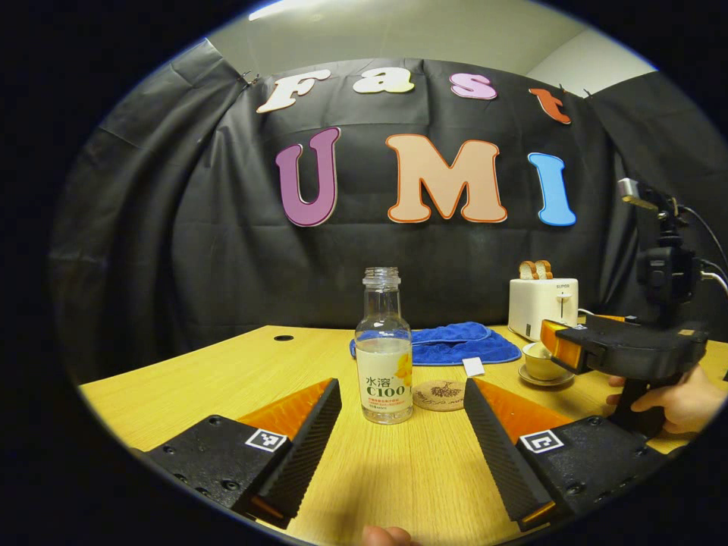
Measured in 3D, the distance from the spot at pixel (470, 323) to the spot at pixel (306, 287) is 18.1 in.
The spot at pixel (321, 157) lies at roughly 21.6 in from the camera.
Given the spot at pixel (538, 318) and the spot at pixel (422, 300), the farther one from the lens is the spot at pixel (422, 300).
